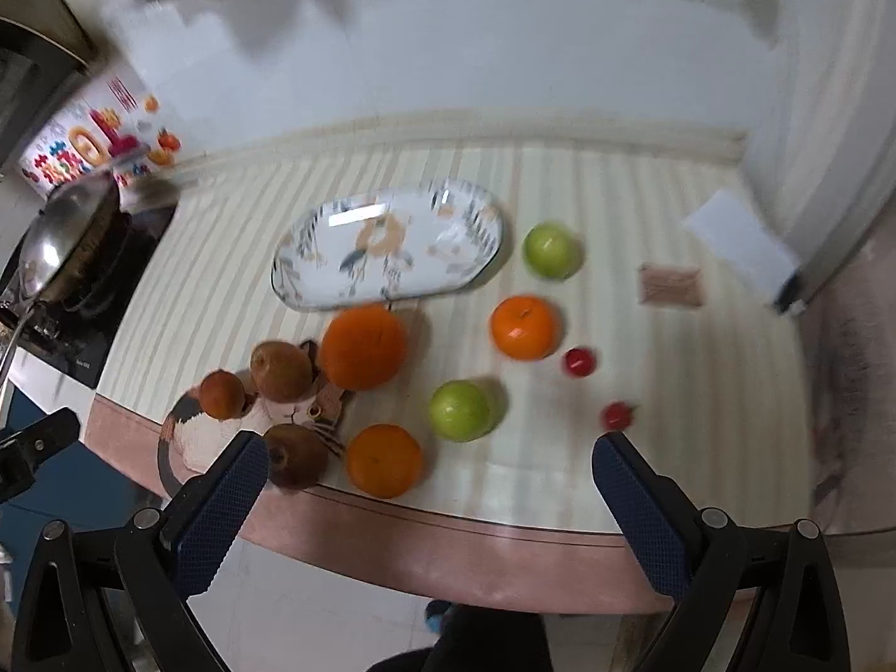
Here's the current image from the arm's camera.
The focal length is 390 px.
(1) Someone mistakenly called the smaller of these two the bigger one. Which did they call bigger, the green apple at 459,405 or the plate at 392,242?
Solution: The green apple.
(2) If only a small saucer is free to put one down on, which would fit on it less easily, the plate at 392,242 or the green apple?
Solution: The plate.
